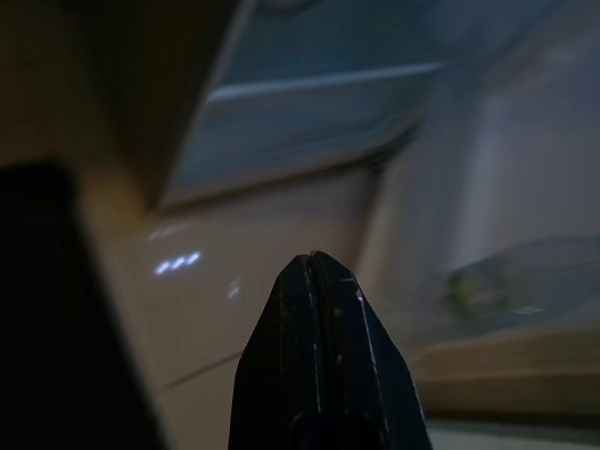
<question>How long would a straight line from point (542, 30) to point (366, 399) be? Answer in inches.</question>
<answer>~24.6 in</answer>
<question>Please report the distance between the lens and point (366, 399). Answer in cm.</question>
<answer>Around 6.6 cm.</answer>
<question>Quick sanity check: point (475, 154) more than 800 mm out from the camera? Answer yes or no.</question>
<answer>no</answer>
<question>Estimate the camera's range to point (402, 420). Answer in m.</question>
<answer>The depth is 0.065 m.</answer>
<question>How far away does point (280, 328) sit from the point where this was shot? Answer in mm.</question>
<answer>Point (280, 328) sits about 75 mm away.</answer>
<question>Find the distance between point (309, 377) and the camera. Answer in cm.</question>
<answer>It's about 6.8 cm away.</answer>
